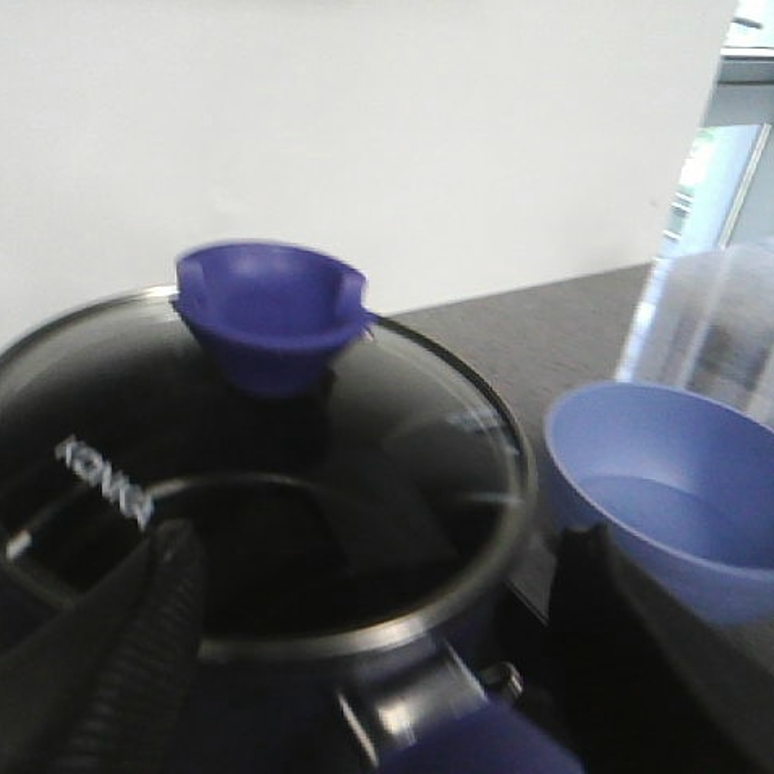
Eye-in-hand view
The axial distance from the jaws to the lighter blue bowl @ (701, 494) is 30.3 cm.
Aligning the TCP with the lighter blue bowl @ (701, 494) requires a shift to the right.
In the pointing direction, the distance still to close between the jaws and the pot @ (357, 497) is 9.2 cm.
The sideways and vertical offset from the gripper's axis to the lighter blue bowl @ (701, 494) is 18.6 cm to the right and 16.5 cm down.
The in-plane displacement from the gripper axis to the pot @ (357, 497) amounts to 0.6 cm to the left and 4.1 cm down.
